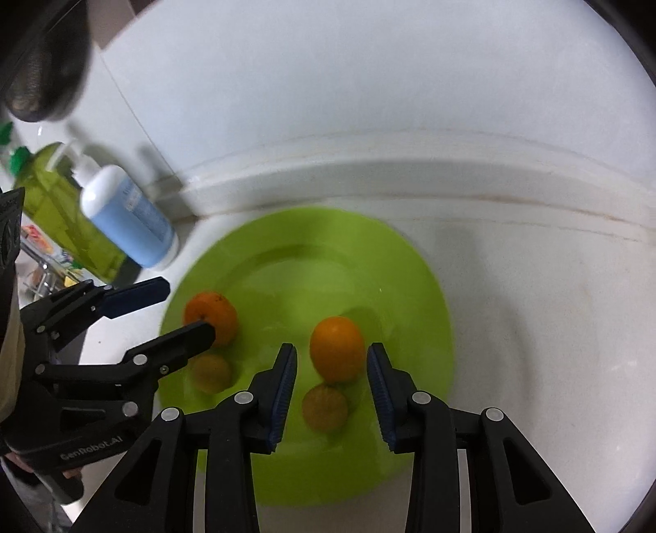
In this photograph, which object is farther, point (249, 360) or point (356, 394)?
point (249, 360)

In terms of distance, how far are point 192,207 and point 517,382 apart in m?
0.355

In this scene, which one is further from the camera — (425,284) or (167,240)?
(167,240)

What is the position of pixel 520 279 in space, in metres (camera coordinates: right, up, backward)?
(0.149, 0.002, -0.158)

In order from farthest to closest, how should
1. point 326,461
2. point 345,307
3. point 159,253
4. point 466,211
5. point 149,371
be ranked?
1. point 159,253
2. point 466,211
3. point 345,307
4. point 326,461
5. point 149,371

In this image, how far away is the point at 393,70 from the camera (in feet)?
0.422

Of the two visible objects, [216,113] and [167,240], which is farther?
[167,240]

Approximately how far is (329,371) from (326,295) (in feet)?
0.203

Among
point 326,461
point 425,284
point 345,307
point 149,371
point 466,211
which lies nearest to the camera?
point 149,371

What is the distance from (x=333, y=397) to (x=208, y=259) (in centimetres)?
15.8

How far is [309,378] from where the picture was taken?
0.155m

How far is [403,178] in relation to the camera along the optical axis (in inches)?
7.96

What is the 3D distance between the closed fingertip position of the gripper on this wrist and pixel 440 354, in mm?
62

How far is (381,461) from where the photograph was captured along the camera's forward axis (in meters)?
0.110

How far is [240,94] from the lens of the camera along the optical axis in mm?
153

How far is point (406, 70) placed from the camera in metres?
0.126

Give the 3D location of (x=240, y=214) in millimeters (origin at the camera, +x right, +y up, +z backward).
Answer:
(-100, 74, -258)

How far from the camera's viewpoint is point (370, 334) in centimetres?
15.9

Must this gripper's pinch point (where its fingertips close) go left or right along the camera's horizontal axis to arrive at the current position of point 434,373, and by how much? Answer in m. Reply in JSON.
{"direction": "right", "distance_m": 0.057}

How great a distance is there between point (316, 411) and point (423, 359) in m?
0.067

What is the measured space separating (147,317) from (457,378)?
0.291 meters

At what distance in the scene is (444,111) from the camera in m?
0.150

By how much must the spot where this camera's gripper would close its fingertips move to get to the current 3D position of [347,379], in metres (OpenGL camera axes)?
(0.008, -0.019, -0.007)

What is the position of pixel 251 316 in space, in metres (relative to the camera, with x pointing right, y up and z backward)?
(-0.061, -0.027, -0.185)

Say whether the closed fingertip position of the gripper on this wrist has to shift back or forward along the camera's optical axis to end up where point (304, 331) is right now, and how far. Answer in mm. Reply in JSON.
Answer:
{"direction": "forward", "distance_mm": 42}

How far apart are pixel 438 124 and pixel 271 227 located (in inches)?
6.51

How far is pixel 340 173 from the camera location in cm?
20.8
